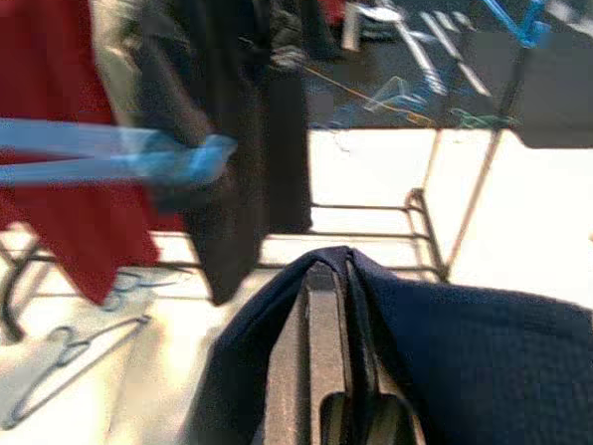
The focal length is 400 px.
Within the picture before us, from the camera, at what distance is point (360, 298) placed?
0.268ft

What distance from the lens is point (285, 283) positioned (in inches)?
4.00

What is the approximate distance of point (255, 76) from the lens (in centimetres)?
54.8

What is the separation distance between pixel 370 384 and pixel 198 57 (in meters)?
0.476

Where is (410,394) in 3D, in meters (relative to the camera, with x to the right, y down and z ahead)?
(0.019, 0.029, 0.067)

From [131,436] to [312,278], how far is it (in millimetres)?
880

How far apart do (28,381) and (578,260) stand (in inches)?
53.37

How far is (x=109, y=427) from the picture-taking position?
2.638ft

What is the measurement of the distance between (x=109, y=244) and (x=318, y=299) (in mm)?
832

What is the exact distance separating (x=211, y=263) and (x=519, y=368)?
0.668 m

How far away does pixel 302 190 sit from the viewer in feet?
2.550

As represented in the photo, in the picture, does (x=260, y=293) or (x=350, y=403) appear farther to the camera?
(x=260, y=293)

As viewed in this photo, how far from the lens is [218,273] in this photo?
73.1cm

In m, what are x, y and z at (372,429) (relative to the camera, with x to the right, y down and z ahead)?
(0.012, 0.034, 0.065)

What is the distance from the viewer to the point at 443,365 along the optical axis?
0.064 meters

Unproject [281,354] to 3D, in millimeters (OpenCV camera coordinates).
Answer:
(-3, 23, 72)

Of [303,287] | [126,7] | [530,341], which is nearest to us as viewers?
[530,341]

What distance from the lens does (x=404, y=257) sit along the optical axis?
106.4 cm

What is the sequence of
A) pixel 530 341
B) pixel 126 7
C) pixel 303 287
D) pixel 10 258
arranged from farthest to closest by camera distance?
pixel 10 258 > pixel 126 7 > pixel 303 287 > pixel 530 341

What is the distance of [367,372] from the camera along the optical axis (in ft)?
0.224

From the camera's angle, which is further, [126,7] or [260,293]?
[126,7]

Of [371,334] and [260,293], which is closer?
[371,334]

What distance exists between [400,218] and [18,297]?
1027mm
